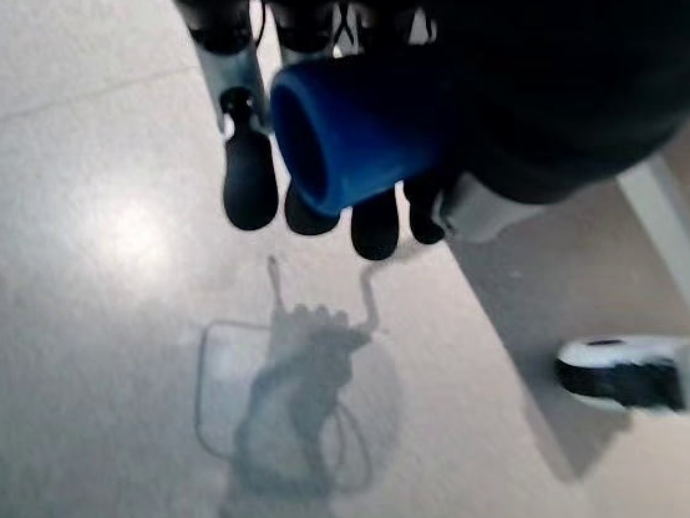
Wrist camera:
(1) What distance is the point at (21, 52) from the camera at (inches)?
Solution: ~16.0in.
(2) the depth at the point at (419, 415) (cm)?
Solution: ~42.0cm.
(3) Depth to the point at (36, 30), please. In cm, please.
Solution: ~41.7cm.
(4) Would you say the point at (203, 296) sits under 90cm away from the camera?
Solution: Yes.
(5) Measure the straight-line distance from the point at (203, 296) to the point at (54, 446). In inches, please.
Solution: ~6.6in.
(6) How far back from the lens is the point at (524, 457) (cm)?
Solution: ~44.0cm.
